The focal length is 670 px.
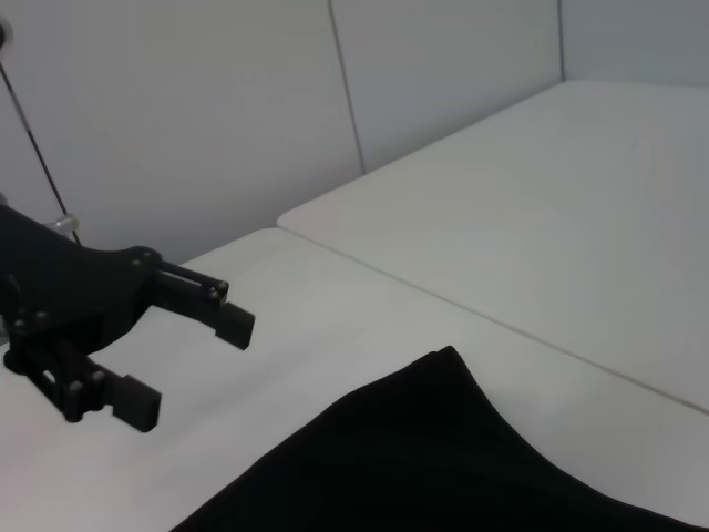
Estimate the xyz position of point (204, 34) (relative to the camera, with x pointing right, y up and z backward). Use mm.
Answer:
(-182, 271, -787)

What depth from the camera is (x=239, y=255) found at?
0.77 meters

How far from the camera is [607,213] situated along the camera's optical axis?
26.65 inches

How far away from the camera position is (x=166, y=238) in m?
0.84

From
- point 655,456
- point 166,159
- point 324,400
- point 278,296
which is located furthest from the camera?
point 166,159

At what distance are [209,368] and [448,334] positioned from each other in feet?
0.67

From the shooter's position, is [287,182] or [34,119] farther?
[287,182]

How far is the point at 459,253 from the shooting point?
2.186 ft

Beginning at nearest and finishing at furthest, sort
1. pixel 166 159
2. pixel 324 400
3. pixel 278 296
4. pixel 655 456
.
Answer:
pixel 655 456 → pixel 324 400 → pixel 278 296 → pixel 166 159

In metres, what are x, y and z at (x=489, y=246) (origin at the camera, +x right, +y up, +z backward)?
(0.127, 0.021, -0.665)

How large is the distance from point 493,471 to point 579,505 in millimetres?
51

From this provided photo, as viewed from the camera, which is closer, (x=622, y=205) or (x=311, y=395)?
(x=311, y=395)

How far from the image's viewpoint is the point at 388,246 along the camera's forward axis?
0.71 meters

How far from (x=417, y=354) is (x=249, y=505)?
17.9cm

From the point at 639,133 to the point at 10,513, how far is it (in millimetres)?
782

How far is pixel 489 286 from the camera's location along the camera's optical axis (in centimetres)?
59.8

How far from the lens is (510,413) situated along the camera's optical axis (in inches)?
17.66

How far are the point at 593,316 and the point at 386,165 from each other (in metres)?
0.52

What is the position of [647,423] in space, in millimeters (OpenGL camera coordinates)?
(176, -96, -416)

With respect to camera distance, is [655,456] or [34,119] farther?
[34,119]

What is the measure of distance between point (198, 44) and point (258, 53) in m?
0.08

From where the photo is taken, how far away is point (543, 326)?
529 millimetres

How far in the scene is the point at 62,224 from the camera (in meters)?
0.77
